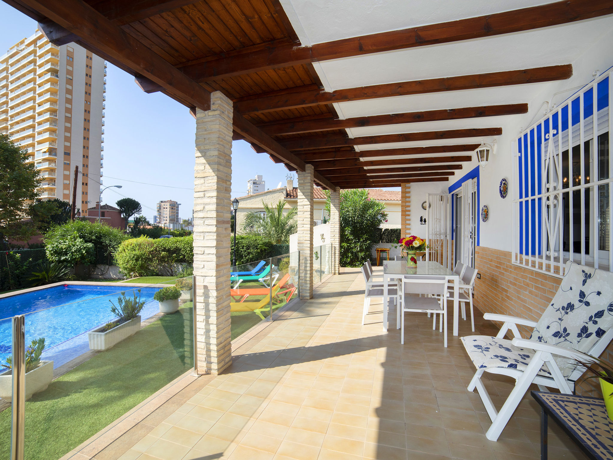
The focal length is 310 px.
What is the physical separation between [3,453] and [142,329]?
96 cm

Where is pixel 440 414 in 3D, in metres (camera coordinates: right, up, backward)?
(1.01, -1.39, -2.32)

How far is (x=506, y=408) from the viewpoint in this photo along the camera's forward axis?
2012 mm

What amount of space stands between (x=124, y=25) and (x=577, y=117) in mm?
3661

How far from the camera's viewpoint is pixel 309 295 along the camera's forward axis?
624 centimetres

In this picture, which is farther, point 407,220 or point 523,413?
point 407,220

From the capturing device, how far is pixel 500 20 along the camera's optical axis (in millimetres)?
2049

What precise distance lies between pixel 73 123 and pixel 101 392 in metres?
52.7

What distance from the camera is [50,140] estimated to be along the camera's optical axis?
4044 centimetres

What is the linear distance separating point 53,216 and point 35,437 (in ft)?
55.8

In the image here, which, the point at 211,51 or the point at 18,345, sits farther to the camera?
the point at 211,51

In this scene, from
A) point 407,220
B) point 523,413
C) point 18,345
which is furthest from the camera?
point 407,220

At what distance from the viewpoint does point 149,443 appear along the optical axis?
201cm

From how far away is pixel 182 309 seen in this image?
2.85 metres

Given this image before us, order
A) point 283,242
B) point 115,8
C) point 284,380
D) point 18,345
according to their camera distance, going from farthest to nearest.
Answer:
1. point 283,242
2. point 284,380
3. point 115,8
4. point 18,345

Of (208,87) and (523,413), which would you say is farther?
(208,87)

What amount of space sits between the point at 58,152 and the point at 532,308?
52021mm

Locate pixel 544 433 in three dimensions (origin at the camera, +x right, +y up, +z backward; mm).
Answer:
(1258, -1075, -1632)

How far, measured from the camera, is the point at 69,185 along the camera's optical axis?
138 feet

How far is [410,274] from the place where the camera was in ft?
13.4

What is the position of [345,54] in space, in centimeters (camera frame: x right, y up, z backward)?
(30, 135, -237)

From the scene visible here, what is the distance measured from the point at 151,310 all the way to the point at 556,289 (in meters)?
3.51

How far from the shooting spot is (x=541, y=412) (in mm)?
1618
